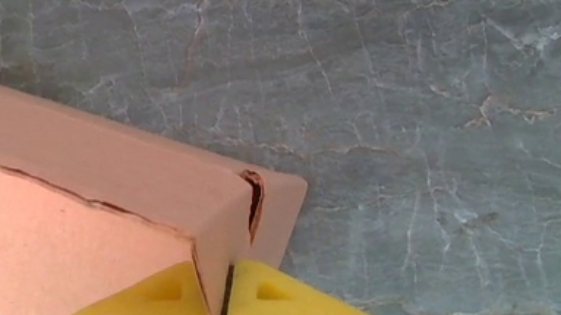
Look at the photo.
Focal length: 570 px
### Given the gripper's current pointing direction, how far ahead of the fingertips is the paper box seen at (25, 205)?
2.0 cm

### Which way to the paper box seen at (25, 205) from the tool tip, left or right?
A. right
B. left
B. left

